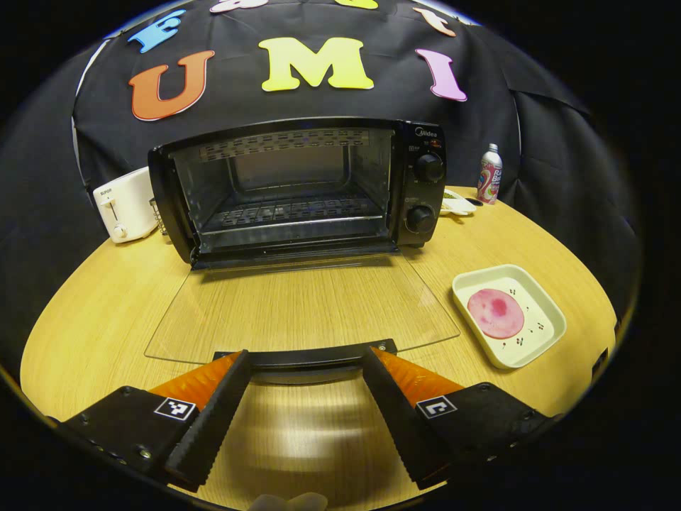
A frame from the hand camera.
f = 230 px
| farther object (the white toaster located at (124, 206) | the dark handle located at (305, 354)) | The white toaster. |
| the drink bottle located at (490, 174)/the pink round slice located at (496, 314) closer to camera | The pink round slice. |
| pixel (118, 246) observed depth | 308 millimeters. |
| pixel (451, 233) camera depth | 334 millimeters. |
